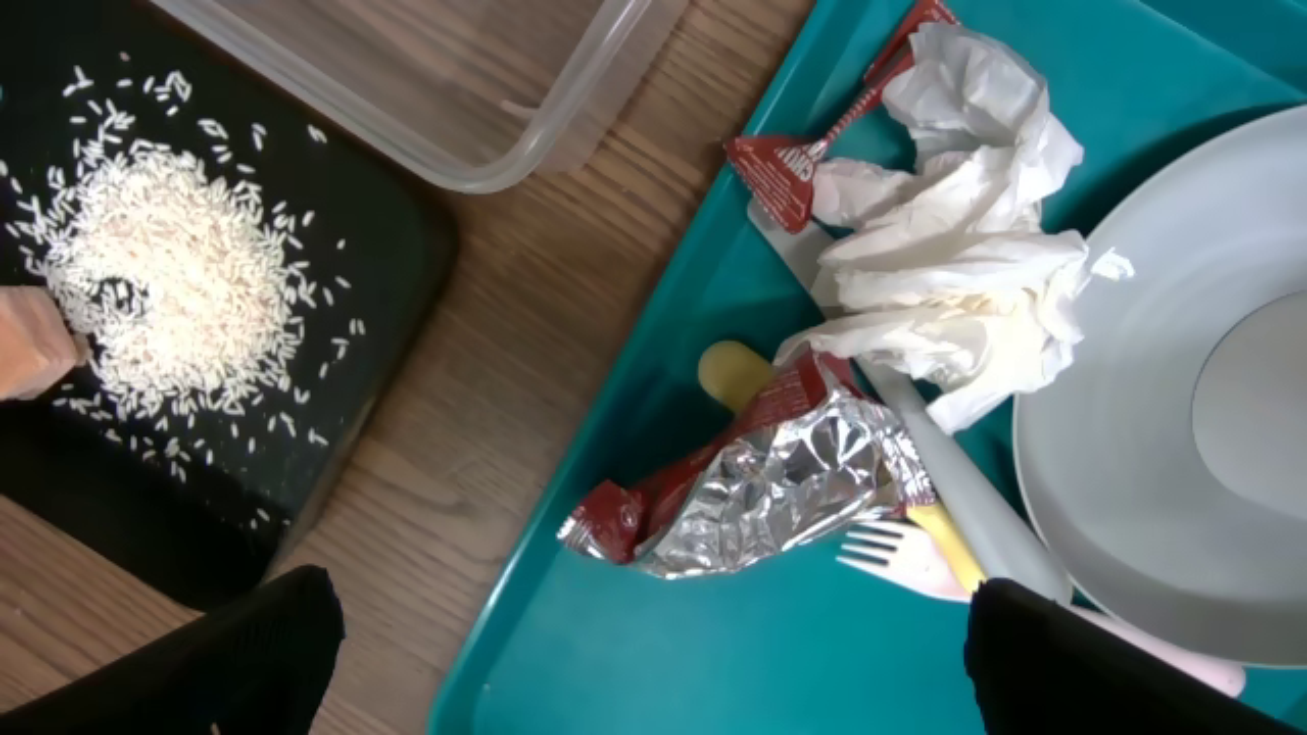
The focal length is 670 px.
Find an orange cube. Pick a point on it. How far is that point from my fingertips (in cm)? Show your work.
Where the fingertips would meet: pixel (649, 604), depth ≈ 9.5 cm
Orange cube: pixel (31, 335), depth ≈ 25.6 cm
Ahead = object depth - fingertip depth = 25.6 - 9.5 = 16.1 cm
Right of the fingertips ≈ -24.2 cm
Down from the fingertips ≈ -4.7 cm
Distance = sqrt(ahead^2 + right^2 + down^2) = sqrt(16.1^2 + (-24.2)^2 + (-4.7)^2) = 29.4 cm
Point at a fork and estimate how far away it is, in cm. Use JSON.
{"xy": [887, 552], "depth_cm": 24.9}
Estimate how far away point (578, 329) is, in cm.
25.4
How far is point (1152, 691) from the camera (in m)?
0.063
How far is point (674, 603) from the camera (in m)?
0.271
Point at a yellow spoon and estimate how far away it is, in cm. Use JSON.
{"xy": [728, 372], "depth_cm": 24.4}
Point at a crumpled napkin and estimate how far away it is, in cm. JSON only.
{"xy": [960, 266], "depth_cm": 17.9}
